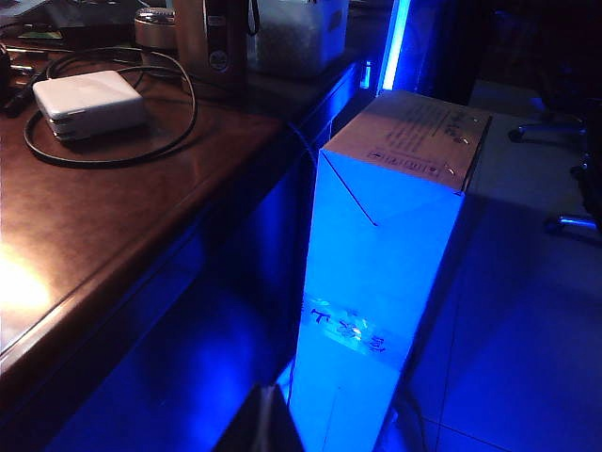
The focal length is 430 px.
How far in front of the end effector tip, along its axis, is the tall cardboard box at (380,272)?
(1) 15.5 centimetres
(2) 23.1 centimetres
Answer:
2
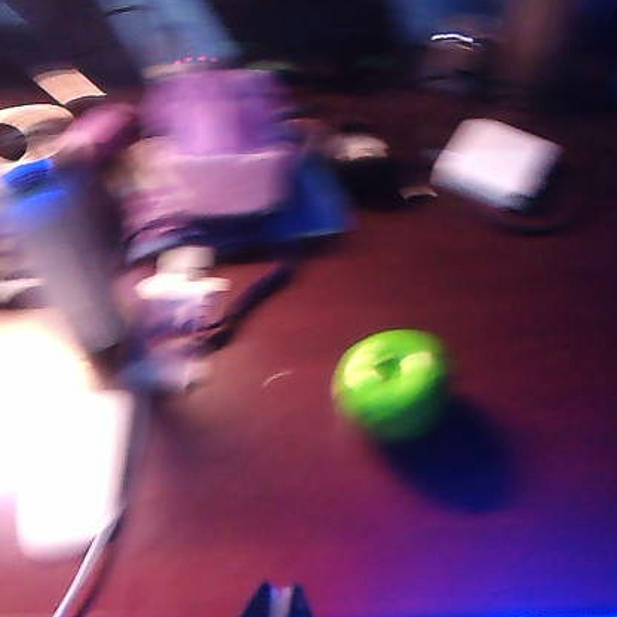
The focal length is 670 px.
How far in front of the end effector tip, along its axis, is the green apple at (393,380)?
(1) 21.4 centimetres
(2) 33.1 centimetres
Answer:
2
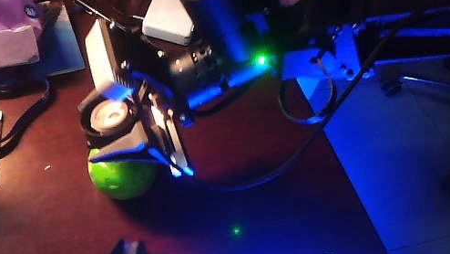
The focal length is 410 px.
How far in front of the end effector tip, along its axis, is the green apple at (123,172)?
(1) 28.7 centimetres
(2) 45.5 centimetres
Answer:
1
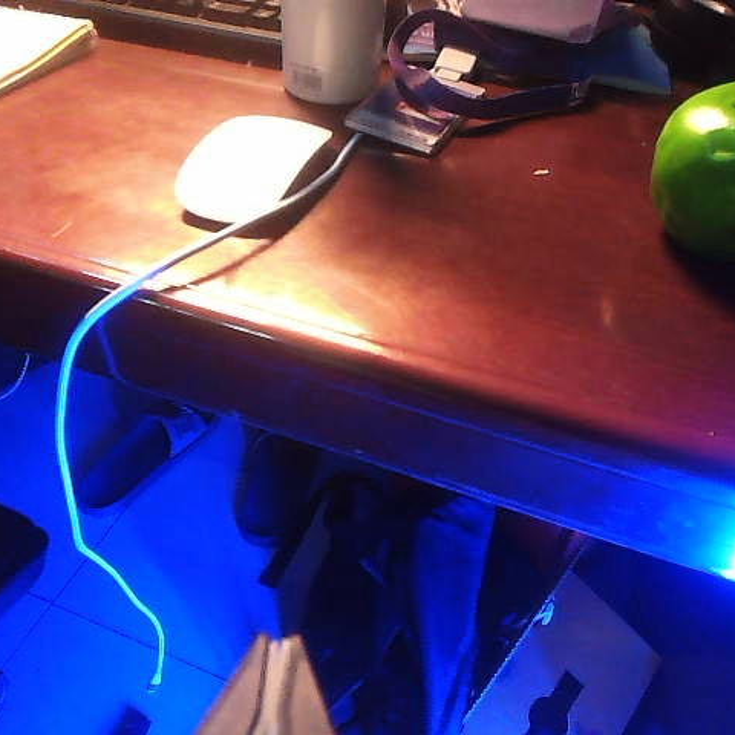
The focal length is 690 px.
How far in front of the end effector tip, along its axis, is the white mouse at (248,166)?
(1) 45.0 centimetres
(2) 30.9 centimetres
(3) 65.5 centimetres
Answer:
2
